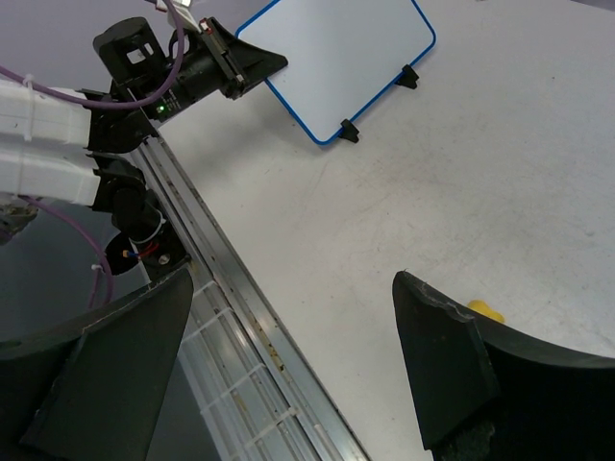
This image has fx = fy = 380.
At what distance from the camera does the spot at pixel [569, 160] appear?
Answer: ~47.5 centimetres
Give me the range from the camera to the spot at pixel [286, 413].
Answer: ~42.0 centimetres
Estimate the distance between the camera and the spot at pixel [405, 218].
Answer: ~50.4 centimetres
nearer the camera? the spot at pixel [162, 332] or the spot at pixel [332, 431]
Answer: the spot at pixel [162, 332]
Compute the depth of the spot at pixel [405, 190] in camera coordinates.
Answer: ~52.8 centimetres
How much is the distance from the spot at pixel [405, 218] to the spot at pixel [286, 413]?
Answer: ~28.4 centimetres
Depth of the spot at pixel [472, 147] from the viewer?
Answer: ~53.2 centimetres
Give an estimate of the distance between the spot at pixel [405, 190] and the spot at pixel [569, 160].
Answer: ~20.7 centimetres
